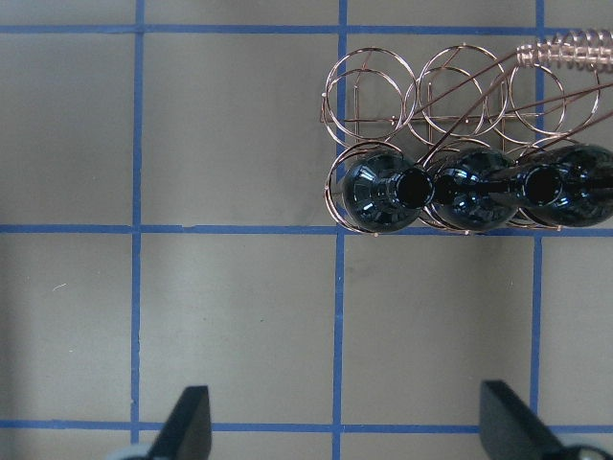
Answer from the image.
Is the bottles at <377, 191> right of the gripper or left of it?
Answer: Right
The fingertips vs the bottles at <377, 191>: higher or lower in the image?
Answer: Lower
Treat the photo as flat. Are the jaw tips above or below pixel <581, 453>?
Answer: Above
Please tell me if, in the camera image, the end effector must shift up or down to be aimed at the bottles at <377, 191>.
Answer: Up
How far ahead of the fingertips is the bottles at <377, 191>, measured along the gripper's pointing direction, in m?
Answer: Approx. 0.19 meters
